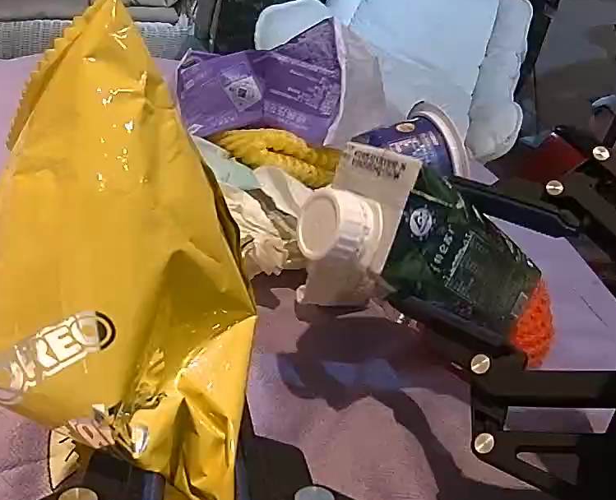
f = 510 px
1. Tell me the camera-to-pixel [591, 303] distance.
0.375 metres
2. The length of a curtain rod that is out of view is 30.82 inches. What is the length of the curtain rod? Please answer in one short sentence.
The curtain rod is 30.82 inches long.
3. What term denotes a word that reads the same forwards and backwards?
A palindrome
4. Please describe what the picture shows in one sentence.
The picture shows black gripper arms among a yellow packet, a dark green carton with a white cap, purple packaging, and other items on a pale purple surface.
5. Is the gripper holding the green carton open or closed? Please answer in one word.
Closed
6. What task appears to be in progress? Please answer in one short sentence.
A robot appears to be picking up and sorting discarded packaging.
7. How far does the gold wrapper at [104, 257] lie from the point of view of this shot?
0.079 metres
